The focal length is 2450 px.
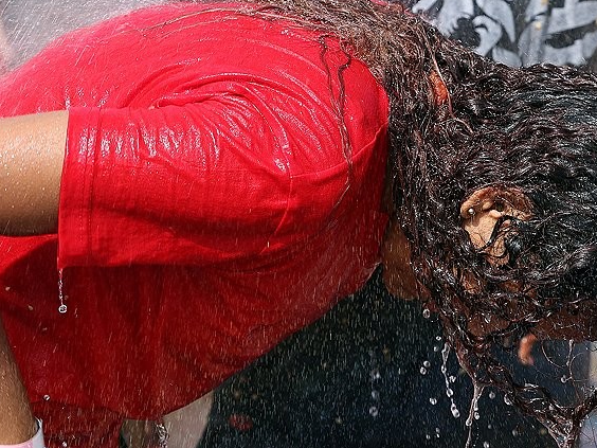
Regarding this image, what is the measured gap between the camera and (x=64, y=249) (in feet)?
8.18

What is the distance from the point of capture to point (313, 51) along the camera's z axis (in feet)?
9.10

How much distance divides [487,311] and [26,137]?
0.78 metres

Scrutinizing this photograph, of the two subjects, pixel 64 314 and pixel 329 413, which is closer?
pixel 64 314

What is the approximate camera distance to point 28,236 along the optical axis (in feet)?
8.86

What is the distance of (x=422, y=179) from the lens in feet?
9.36

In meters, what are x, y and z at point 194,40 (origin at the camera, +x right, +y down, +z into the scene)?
(-0.12, -0.21, 2.83)

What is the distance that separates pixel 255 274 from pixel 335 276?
0.29 m

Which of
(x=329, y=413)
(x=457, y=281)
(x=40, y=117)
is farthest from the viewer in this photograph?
(x=329, y=413)

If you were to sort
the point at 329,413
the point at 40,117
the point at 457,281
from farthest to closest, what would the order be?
the point at 329,413 → the point at 457,281 → the point at 40,117

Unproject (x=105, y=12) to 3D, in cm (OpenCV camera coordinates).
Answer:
(-39, -43, 493)

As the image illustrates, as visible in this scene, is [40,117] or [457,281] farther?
[457,281]

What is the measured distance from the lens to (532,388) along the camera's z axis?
11.1 feet

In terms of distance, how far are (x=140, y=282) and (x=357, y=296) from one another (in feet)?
4.20

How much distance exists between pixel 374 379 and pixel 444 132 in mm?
1483

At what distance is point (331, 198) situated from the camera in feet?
8.45

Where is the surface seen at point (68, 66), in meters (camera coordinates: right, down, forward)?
(-0.27, -0.19, 2.91)

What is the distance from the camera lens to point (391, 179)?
296 cm

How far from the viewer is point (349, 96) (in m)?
2.70

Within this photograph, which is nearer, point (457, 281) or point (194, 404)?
point (457, 281)

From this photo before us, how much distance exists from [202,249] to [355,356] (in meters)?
1.76

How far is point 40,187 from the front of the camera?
2404 millimetres

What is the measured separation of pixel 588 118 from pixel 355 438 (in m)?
1.60
